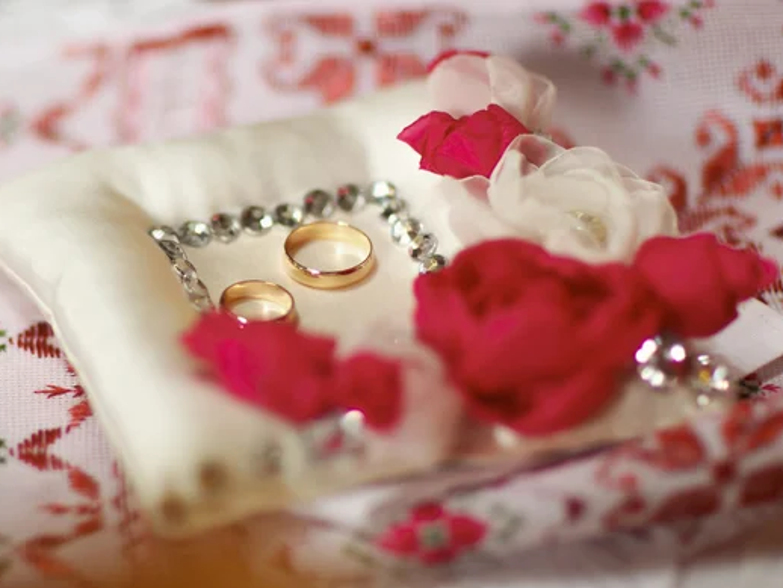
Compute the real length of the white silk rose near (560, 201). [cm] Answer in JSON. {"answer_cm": 5.2}
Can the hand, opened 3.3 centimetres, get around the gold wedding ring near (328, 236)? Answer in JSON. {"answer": true}
